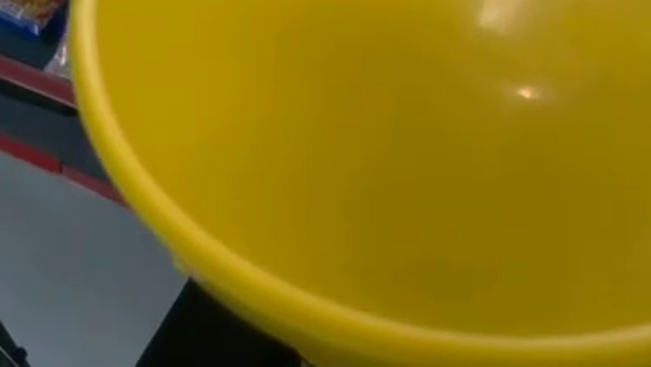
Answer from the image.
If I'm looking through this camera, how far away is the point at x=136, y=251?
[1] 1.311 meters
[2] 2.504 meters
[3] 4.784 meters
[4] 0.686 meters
1
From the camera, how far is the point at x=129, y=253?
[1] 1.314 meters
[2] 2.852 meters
1
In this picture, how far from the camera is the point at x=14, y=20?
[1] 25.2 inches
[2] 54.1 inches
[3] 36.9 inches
3
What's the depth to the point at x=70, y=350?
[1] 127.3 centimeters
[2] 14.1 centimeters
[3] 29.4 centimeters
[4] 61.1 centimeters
1
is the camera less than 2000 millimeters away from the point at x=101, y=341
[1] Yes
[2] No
1
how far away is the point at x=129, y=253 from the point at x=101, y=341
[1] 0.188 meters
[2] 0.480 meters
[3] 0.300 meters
1
